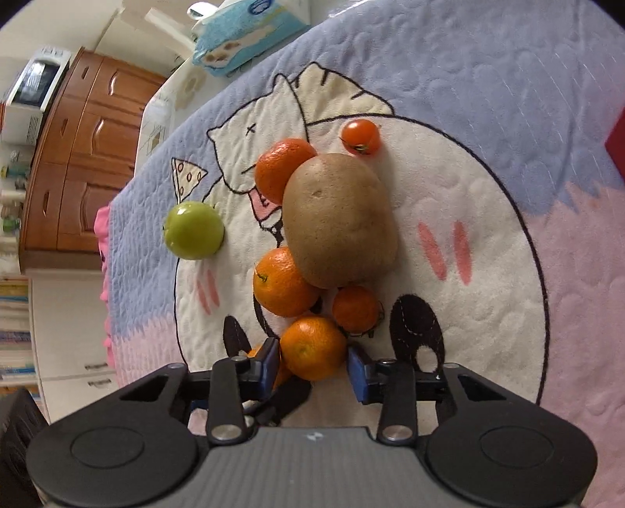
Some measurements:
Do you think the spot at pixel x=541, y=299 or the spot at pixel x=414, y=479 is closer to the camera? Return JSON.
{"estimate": "spot at pixel x=414, y=479"}

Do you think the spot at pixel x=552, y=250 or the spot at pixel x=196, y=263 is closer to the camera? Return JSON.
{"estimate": "spot at pixel x=552, y=250"}

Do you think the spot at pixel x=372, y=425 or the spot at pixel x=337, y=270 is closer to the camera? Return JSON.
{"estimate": "spot at pixel x=337, y=270"}

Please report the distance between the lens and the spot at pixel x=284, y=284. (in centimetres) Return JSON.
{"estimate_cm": 15.1}

